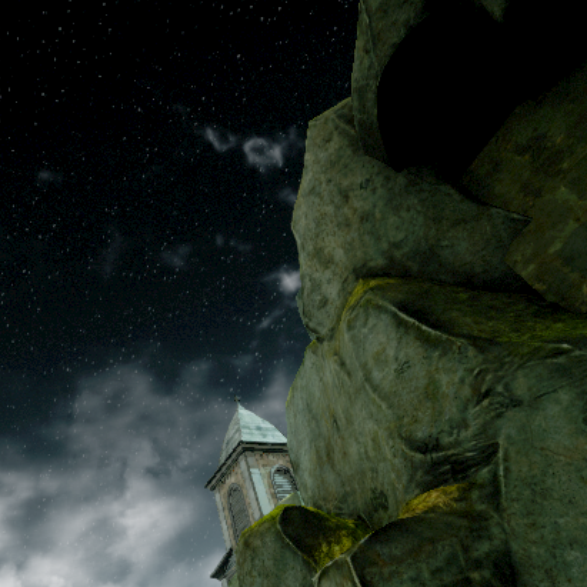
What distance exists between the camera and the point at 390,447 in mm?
3889

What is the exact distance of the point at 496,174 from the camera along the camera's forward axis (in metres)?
4.74

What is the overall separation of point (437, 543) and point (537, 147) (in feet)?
11.7

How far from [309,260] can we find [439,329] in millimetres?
3168

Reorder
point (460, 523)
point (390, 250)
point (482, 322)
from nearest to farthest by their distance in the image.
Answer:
point (460, 523)
point (482, 322)
point (390, 250)

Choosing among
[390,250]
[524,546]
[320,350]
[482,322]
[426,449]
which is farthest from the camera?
[320,350]

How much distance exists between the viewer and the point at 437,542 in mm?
2833

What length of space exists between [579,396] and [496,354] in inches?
23.6

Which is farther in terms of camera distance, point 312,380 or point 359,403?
point 312,380

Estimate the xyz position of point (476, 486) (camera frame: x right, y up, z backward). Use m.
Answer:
(1.20, -1.29, -3.06)

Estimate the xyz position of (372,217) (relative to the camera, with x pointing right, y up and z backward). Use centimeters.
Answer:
(91, 88, -561)

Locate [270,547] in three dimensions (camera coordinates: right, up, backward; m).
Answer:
(-0.24, -2.52, -4.33)

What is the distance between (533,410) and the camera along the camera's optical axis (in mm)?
3010

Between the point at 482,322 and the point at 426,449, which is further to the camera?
the point at 482,322

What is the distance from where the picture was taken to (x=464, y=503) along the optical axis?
9.85ft

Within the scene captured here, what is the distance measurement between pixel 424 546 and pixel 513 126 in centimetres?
391

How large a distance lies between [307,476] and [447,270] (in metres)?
3.47

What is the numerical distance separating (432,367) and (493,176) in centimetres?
220

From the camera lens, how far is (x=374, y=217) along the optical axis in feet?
18.3

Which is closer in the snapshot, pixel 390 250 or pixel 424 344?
pixel 424 344

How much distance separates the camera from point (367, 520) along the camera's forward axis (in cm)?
435

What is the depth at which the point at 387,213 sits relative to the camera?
5.44 meters

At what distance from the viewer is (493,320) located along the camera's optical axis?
3809 mm
